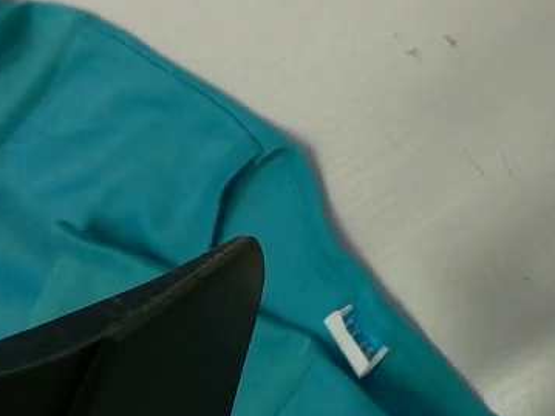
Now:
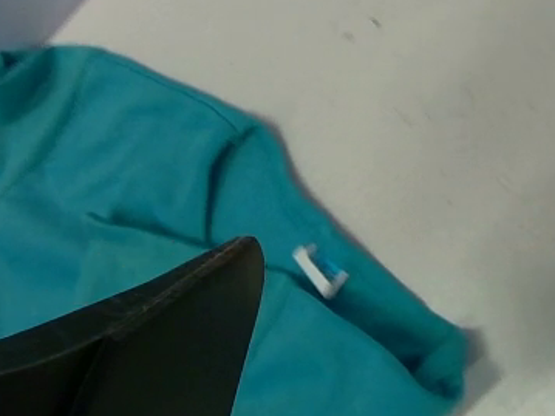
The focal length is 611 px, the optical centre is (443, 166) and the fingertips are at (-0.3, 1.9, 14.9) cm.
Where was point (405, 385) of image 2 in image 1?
out of view
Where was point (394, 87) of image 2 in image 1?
[468, 126]
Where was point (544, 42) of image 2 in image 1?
out of view
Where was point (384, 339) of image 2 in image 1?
out of view
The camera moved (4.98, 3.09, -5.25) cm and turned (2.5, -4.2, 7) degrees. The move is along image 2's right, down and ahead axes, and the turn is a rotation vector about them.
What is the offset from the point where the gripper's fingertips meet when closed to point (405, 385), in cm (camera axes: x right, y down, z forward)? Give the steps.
Match in image 1: out of view, so can't triangulate
Depth by eye ≈ 24.6 cm
Right of the camera = (x - centre x) × depth / focal length = (405 - 443) × 24.6 / 611 = -1.5 cm
Down from the camera = (y - centre y) × depth / focal length = (385 - 166) × 24.6 / 611 = 8.8 cm
Offset = (right, down, depth) - fingertips = (-1.5, 8.8, 24.6) - (-0.3, 1.9, 14.9) = (-1.2, 6.9, 9.7) cm
Between the fingers? no
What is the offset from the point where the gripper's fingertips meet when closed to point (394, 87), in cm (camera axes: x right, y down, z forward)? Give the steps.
Match in image 1: (468, 126)
Lens distortion: small
Without the rotation = (468, 126) rotated by (-2.5, 4.2, -7) degrees = (509, 147)
Disparity in x = 509 - 394 = 115 px
Pixels from centre = 509 - 443 = 66 px
Depth = (focal length × move right - pixels from centre × move ahead) / disparity = (611 × 4.98 - 66 × (-5.25)) / 115 = (3042.78 - (-346.5)) / 115 = 3389.28 / 115 = 29.5 cm
Right of the camera = (x - centre x) × depth / focal length = (394 - 443) × 29.5 / 611 = -2.4 cm
Down from the camera = (y - centre y) × depth / focal length = (87 - 166) × 29.5 / 611 = -3.8 cm
Offset = (right, down, depth) - fingertips = (-2.4, -3.8, 29.5) - (-0.3, 1.9, 14.9) = (-2.1, -5.7, 14.6) cm
Between the fingers? no
